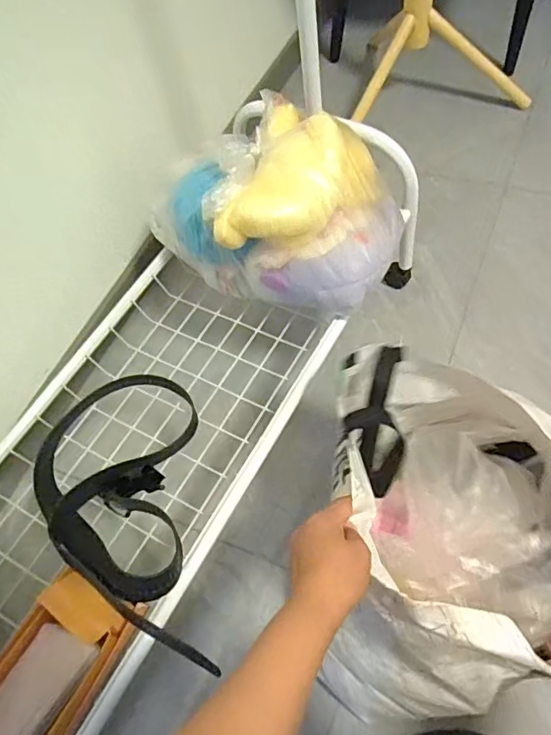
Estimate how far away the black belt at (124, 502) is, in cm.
59.3
